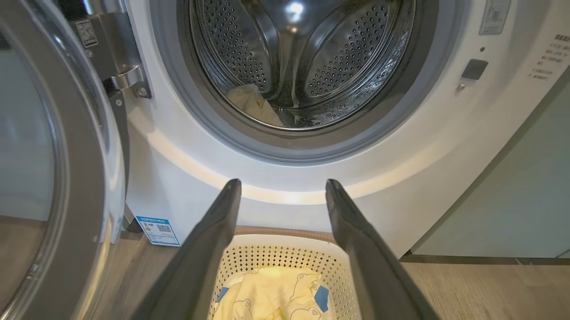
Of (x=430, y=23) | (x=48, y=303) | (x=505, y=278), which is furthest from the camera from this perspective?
(x=505, y=278)

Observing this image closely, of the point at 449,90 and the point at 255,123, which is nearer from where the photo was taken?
the point at 449,90

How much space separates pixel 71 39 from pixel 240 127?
0.240m

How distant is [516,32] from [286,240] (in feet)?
1.491

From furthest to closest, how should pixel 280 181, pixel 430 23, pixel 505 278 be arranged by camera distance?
pixel 505 278 → pixel 280 181 → pixel 430 23

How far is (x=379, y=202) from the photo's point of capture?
379mm

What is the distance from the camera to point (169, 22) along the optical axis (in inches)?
9.06

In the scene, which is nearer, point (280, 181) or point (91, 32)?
point (91, 32)

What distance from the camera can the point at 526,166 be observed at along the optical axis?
12.48 inches

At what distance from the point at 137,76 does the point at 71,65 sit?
176 millimetres

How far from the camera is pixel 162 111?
0.992 ft

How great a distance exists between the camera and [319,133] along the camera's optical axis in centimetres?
37.6

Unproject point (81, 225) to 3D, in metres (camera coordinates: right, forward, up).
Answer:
(-0.178, 0.183, -0.062)

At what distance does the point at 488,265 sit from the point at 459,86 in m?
0.623

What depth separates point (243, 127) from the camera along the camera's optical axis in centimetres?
34.8

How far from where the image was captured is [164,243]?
50.2 cm

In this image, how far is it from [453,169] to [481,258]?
45.0 cm

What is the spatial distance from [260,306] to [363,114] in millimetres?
416

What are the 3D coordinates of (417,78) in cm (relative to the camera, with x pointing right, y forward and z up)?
(15.9, 25.8, 9.3)

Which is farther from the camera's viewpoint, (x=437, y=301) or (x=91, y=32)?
(x=437, y=301)

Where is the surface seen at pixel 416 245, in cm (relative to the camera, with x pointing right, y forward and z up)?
(29.4, 48.0, -20.3)

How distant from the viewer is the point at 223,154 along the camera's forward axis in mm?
349

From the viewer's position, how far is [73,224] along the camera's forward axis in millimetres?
186
